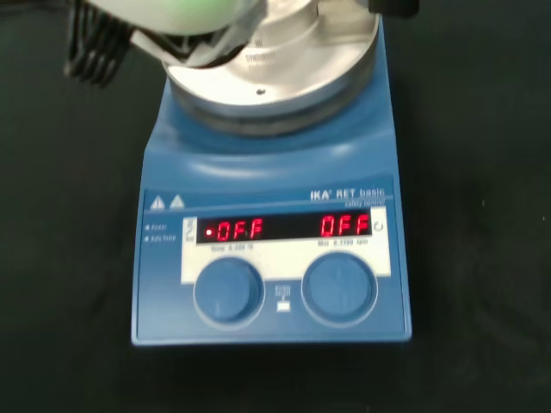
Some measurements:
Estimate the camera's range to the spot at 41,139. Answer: 44.4 cm
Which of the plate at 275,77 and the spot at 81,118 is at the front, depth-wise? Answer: the plate at 275,77
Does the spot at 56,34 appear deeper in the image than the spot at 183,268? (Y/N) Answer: Y
